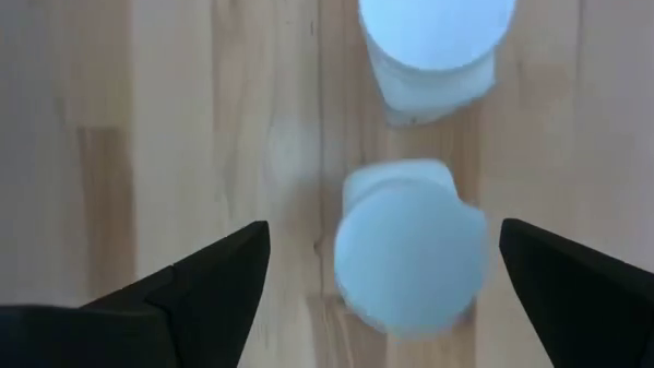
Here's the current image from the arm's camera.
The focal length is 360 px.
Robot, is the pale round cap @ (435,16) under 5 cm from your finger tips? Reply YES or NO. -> NO
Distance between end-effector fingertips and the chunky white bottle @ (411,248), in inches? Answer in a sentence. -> The distance separating the chunky white bottle @ (411,248) from the fingertips is 1.0 in.
